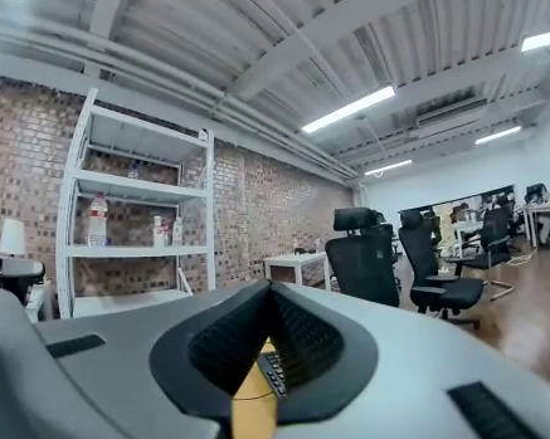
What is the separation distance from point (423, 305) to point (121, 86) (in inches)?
121.21

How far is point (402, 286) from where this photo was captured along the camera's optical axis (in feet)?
9.276

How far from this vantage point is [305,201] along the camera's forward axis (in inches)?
134.13

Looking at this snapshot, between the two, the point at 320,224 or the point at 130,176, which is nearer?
the point at 130,176

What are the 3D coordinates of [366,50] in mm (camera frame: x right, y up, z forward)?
(1012, 1772, 1435)

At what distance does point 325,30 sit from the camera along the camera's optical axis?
1.078 m

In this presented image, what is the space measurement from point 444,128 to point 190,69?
4.016 metres

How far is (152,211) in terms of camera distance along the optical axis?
1555 mm

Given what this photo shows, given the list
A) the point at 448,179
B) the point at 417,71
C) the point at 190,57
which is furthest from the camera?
the point at 448,179

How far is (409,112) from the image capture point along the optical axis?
2475 mm

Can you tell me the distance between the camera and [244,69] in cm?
169.1

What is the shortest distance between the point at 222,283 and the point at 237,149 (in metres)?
1.661

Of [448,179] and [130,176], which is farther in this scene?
[448,179]

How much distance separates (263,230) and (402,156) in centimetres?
348.7

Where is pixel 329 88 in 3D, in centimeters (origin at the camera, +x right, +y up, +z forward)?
(72.1, 168.9, 206.7)

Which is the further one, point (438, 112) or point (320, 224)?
point (320, 224)

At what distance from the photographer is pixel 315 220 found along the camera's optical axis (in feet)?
11.756

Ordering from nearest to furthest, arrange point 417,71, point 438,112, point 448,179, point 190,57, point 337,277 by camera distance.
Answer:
1. point 337,277
2. point 190,57
3. point 417,71
4. point 438,112
5. point 448,179

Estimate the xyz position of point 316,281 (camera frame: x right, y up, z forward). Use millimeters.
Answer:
(747, -1133, 3429)

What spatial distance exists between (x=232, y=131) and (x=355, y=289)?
7.280ft

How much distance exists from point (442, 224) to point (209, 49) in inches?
210.77

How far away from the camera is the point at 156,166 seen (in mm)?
1587

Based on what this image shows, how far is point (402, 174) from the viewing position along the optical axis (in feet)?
12.403
